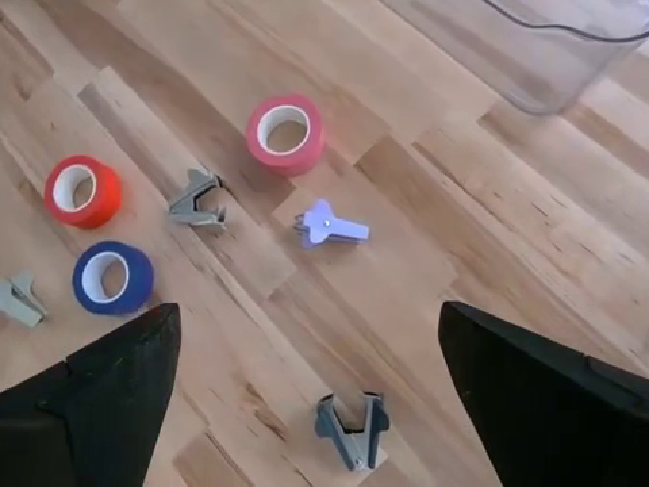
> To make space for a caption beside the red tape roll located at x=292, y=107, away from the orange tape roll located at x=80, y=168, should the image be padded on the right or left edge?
right
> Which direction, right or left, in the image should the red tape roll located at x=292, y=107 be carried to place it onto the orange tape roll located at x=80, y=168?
left
